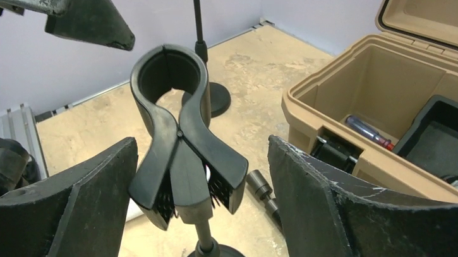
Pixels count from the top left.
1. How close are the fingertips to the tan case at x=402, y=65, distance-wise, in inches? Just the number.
16.6
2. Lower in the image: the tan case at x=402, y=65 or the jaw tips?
the jaw tips
